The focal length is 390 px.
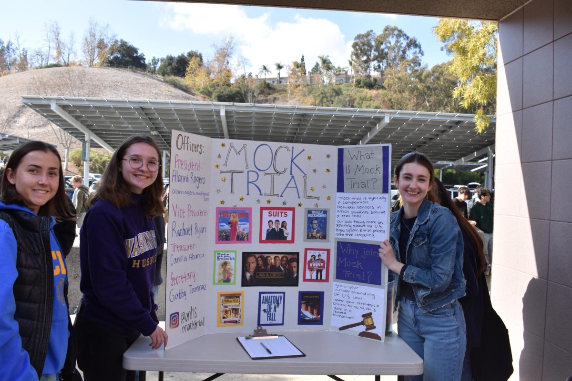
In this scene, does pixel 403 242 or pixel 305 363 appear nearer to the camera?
pixel 305 363

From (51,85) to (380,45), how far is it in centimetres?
5764

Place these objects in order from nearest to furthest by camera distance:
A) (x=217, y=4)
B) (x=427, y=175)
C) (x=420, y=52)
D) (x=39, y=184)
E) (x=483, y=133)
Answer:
(x=39, y=184) < (x=427, y=175) < (x=217, y=4) < (x=483, y=133) < (x=420, y=52)

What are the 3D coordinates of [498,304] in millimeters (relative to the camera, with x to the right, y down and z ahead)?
(1915, 1023, 3527)

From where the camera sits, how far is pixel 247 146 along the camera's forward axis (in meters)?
2.27

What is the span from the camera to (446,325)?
213cm

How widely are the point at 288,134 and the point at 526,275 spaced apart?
50.4 ft

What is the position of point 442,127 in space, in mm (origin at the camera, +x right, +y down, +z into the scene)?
(6565, -2656, 16484)

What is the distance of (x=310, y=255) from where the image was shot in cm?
235

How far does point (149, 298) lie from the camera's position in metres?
2.02

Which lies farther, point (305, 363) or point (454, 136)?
point (454, 136)

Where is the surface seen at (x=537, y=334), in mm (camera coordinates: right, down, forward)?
(1908, 1091, 2975)

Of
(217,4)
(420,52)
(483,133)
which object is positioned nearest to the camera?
(217,4)

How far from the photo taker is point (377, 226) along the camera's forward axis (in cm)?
226

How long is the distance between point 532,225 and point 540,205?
193 millimetres

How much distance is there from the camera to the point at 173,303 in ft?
6.33

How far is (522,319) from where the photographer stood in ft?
10.4

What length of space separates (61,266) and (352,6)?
109 inches

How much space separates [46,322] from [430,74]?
50.9 metres

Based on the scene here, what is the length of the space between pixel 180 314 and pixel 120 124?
16845 mm

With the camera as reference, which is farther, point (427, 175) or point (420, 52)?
point (420, 52)

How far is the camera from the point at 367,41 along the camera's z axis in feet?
248

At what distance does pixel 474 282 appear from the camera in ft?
7.89
